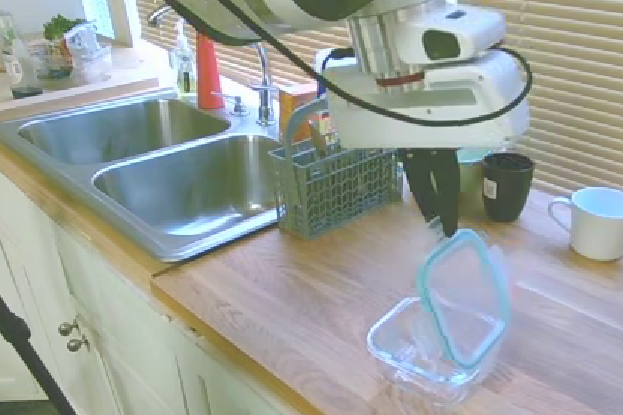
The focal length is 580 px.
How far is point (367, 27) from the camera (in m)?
0.472
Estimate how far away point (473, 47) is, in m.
0.442
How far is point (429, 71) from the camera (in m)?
0.478
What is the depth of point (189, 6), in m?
0.456
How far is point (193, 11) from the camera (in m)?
0.459
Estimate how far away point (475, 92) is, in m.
0.478
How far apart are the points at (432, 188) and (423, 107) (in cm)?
8.5
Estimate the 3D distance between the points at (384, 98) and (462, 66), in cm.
9.8
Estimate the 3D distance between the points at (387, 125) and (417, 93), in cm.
4.8
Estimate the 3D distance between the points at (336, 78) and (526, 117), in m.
0.186
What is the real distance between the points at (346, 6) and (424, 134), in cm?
15.3
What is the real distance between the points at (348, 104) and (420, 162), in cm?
9.0
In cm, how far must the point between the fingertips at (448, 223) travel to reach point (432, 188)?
4.7
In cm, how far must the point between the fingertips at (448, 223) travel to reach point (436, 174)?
6.2
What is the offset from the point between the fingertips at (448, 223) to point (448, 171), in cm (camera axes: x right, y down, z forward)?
-0.5, -4.8, -4.4
